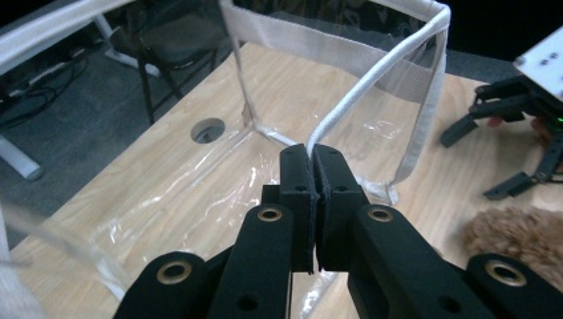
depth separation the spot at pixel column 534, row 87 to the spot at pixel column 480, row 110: 1.8 inches
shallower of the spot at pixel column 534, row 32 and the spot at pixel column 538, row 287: the spot at pixel column 538, row 287
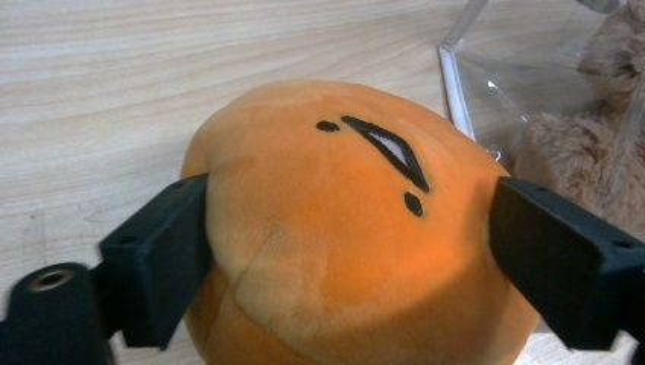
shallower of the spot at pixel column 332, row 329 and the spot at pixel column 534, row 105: the spot at pixel column 332, row 329
